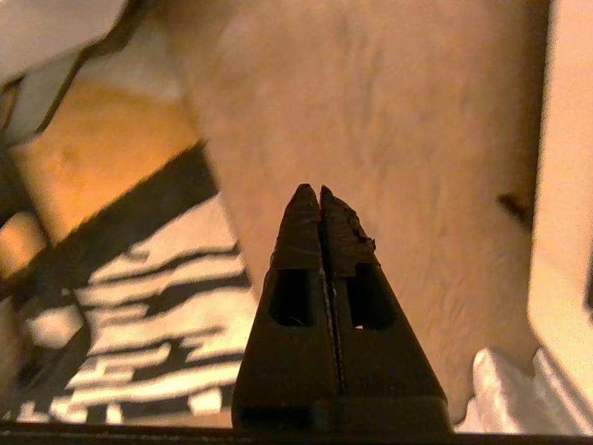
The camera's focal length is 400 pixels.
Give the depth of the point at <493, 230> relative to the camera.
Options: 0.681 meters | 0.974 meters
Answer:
0.681 meters
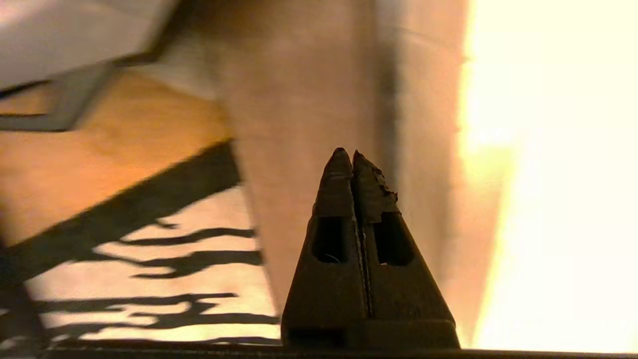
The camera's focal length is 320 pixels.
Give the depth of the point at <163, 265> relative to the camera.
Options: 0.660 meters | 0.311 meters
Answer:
0.660 meters
